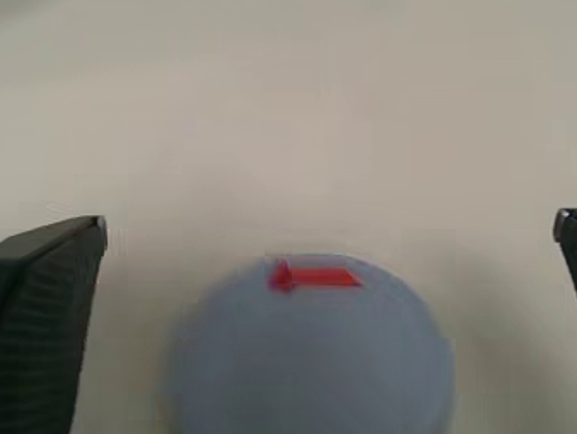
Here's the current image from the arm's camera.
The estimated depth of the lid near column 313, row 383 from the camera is 11cm.
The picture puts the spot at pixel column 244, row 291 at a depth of 12cm.
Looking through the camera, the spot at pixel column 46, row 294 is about 8cm away.
